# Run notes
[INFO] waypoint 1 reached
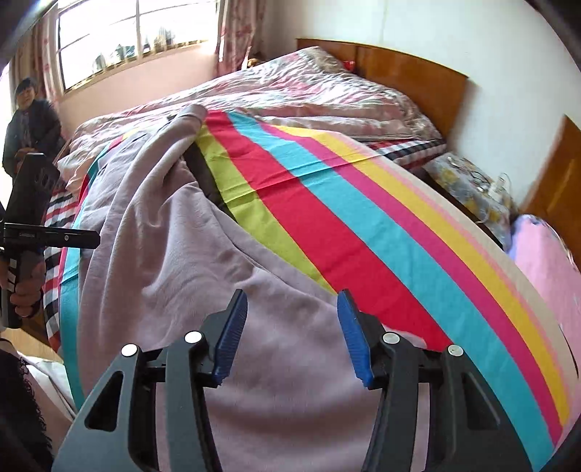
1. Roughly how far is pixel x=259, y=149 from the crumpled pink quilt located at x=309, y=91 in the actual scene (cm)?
around 113.7 cm
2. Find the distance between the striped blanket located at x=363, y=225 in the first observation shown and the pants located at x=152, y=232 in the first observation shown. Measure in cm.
around 23.8 cm
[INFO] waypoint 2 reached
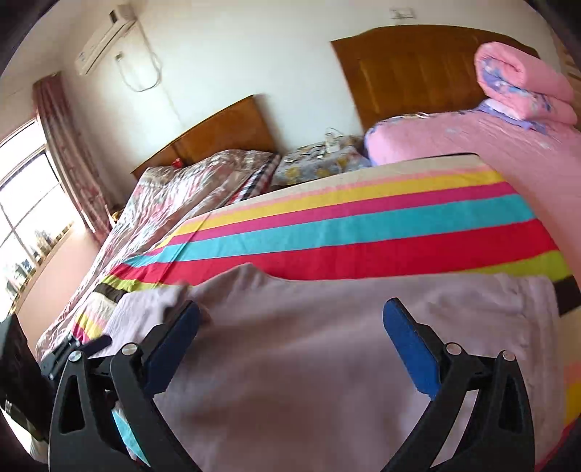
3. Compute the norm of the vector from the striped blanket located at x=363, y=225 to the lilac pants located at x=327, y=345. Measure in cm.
around 18.1 cm
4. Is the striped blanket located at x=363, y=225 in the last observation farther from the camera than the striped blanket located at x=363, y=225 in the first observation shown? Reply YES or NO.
YES
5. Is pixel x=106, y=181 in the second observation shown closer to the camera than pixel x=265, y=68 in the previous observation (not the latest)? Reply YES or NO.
NO
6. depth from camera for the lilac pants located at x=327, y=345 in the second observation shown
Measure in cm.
around 19.9 cm
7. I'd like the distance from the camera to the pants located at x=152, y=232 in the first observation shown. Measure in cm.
around 19.2 cm
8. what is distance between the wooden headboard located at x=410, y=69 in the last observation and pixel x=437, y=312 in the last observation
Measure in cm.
around 139.2 cm
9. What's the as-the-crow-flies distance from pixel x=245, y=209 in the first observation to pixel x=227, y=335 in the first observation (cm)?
around 21.3 cm
